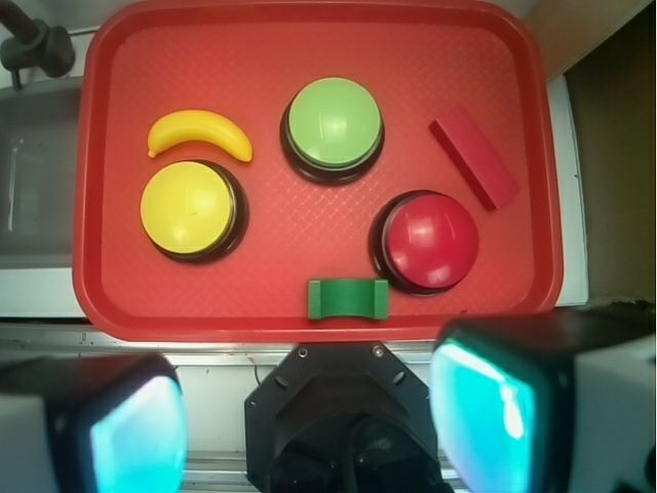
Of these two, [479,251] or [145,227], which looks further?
[479,251]

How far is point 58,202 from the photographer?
0.927 feet

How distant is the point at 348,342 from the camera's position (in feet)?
0.89

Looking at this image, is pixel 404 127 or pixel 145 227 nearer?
pixel 145 227

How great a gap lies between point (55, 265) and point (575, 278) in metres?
0.47

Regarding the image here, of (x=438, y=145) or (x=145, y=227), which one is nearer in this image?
(x=145, y=227)

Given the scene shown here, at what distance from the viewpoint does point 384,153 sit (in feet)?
0.97

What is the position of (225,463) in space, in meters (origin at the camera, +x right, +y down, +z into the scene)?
(-0.073, 0.178, 0.275)

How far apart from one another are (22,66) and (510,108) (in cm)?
44.9

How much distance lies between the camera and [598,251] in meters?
0.29

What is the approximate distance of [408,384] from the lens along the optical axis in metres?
0.27

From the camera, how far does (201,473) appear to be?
0.27 m

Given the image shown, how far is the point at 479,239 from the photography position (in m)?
0.29

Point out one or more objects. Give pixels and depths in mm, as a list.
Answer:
- green block [347,298]: 274 mm
- red button [429,241]: 252 mm

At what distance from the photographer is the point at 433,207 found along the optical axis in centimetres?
25.5

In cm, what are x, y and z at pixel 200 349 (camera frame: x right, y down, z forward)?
(-9.3, 8.2, 28.0)

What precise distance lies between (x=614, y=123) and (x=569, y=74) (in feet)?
0.26

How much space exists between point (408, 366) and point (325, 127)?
20.6 centimetres
